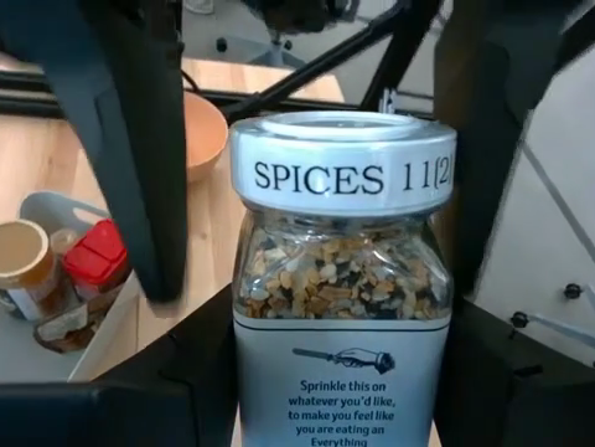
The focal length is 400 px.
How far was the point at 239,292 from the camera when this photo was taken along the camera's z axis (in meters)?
0.079

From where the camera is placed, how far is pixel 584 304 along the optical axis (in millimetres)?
1788

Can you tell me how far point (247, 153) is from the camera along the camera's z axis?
0.238 feet

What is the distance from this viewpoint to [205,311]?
0.085 meters

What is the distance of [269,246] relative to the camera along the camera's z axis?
7.6 centimetres

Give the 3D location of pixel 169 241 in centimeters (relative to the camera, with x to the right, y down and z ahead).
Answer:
(-3.1, 0.4, 9.5)

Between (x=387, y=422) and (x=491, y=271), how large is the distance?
188.6cm

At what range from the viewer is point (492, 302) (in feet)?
5.464

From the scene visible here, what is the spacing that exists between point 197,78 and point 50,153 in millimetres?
283

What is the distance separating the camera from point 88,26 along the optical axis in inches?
2.95

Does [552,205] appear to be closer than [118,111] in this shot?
No

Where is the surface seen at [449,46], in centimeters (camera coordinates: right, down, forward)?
(3.8, -4.5, 10.3)

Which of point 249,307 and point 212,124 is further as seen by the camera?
point 212,124

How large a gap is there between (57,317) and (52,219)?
0.447ft

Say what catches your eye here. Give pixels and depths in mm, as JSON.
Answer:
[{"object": "spice jar", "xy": [341, 266], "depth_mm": 73}]

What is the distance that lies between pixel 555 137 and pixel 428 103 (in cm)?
223.6

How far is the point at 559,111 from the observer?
2769mm

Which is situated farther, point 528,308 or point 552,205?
point 552,205
